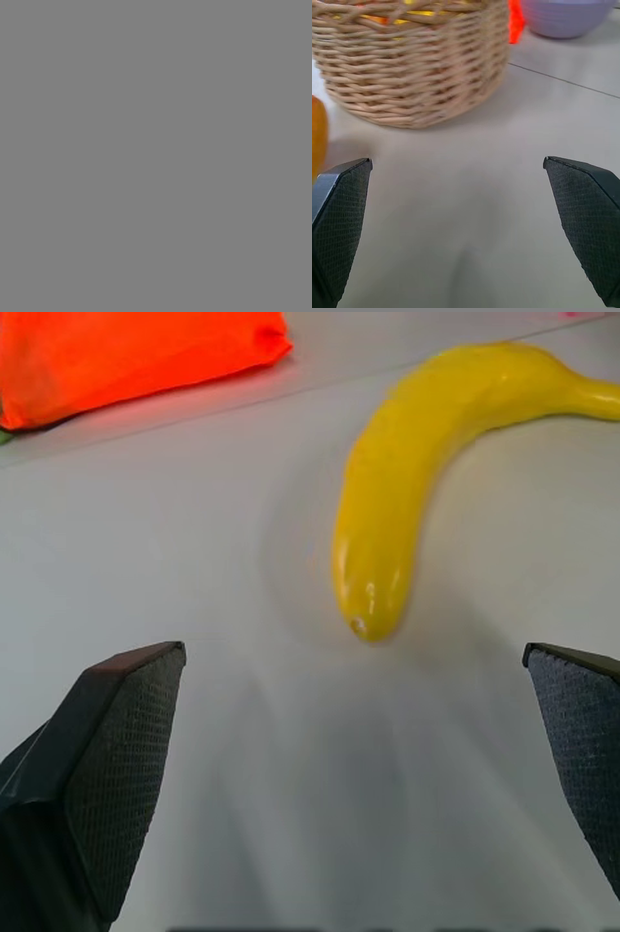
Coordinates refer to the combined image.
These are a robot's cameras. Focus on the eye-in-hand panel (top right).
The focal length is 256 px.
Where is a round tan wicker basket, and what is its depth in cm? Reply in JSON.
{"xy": [409, 71], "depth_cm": 18.8}
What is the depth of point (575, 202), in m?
0.082
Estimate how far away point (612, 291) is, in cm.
6.4
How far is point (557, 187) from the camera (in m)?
0.095
